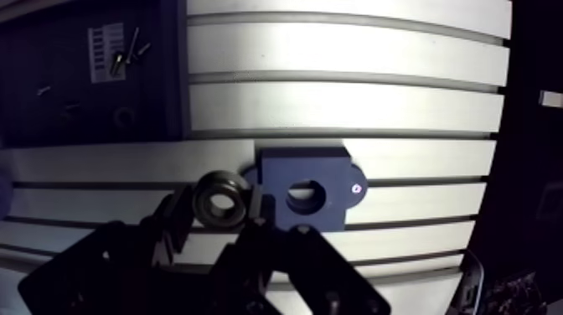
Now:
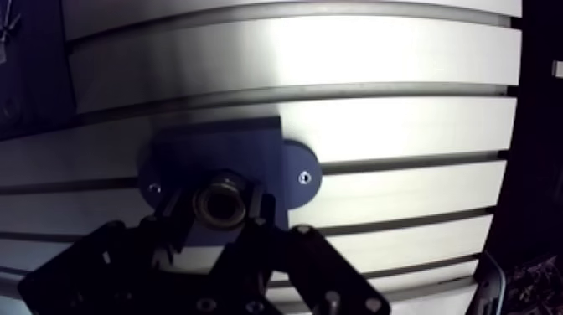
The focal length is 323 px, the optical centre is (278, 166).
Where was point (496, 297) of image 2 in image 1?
[476, 285]
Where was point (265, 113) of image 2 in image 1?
[334, 144]
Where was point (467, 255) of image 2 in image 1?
[455, 250]
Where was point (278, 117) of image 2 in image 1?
[343, 148]
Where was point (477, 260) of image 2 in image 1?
[462, 255]
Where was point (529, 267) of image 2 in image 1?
[508, 282]
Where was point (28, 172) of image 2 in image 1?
[125, 171]
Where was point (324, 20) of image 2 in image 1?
[379, 87]
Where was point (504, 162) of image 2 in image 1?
[485, 183]
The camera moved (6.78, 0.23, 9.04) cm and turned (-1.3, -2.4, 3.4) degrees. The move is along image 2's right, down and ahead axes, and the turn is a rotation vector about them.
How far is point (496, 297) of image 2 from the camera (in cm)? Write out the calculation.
Match in image 1: (476, 285)
Lens distortion: too large to triangulate
Depth by eye ≈ 25.0 cm
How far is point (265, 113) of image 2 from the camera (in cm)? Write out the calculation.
Match in image 1: (334, 144)
Lens distortion: small
Without the rotation = (334, 144) rotated by (1.3, 2.4, -3.4) degrees = (347, 133)
Disparity in x = 347 - 265 = 82 px
Pixels from centre = 347 - 278 = 69 px
Depth = (focal length * move right - pixels from centre * move ahead) / disparity = (323 * 6.78 - 69 * 9.04) / 82 = (2189.94 - 623.76) / 82 = 1566.18 / 82 = 19.1 cm
